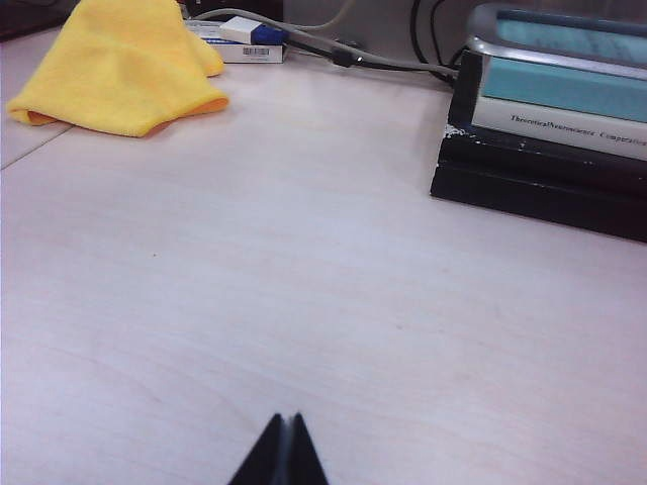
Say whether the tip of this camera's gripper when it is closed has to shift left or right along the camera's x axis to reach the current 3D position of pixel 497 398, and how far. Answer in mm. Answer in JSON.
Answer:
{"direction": "right", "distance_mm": 93}

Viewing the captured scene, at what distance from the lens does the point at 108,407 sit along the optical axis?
0.698ft

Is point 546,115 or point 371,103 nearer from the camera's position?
point 546,115

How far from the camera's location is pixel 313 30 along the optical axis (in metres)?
0.585

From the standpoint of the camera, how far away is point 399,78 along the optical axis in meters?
0.564

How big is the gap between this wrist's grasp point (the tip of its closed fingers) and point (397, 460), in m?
0.129

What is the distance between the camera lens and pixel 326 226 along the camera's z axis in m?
0.329

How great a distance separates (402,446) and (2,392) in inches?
7.37

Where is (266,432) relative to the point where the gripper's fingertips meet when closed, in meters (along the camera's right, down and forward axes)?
(-0.017, 0.041, 0.093)

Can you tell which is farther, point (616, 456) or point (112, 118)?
point (112, 118)

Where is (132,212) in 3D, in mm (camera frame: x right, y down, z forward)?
(-138, -20, 325)

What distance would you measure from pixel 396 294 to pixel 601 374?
11.6cm

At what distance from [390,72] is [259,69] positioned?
16.3 centimetres

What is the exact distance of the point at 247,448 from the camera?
203 mm

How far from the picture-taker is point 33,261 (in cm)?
28.1

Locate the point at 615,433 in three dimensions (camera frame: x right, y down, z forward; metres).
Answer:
(0.137, 0.093, 0.221)

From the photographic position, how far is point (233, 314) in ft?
0.855

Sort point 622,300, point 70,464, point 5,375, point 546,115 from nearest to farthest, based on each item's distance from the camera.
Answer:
point 70,464
point 5,375
point 622,300
point 546,115

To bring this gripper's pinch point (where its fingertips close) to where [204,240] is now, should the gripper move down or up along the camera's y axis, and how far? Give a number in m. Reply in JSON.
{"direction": "up", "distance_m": 0.037}

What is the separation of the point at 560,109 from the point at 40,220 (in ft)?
1.223

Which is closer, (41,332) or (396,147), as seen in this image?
(41,332)

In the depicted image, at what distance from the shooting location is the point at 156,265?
0.286 metres

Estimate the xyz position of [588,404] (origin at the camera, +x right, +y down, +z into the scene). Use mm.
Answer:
(130, 82, 232)

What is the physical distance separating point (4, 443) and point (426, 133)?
0.398 m

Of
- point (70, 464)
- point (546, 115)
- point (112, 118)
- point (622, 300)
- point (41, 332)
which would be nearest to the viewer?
point (70, 464)

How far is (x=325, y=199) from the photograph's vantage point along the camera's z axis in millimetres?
355

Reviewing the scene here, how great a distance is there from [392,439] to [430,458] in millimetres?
18
